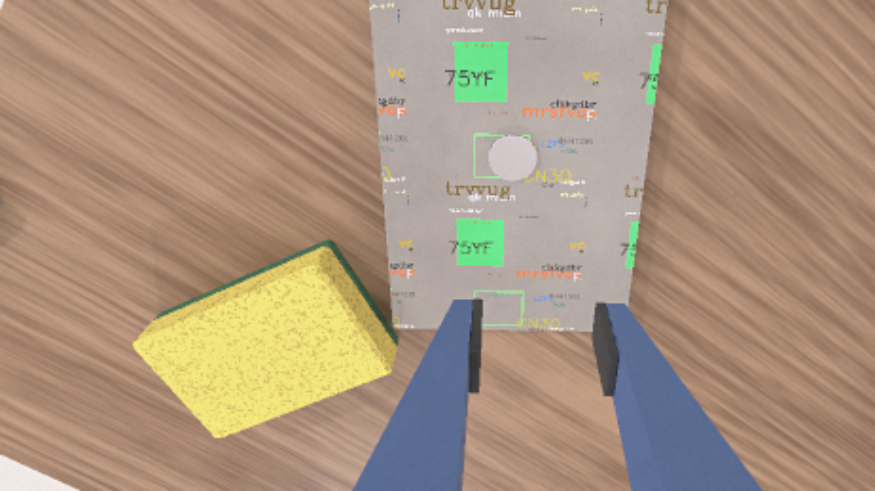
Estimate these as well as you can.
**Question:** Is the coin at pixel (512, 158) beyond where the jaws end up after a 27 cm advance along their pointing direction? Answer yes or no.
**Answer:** No.

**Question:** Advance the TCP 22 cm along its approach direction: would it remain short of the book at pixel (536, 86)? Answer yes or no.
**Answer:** No.

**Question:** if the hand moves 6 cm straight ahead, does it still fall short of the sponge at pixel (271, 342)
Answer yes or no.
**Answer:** Yes.

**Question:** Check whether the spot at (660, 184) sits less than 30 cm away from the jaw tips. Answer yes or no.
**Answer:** Yes.

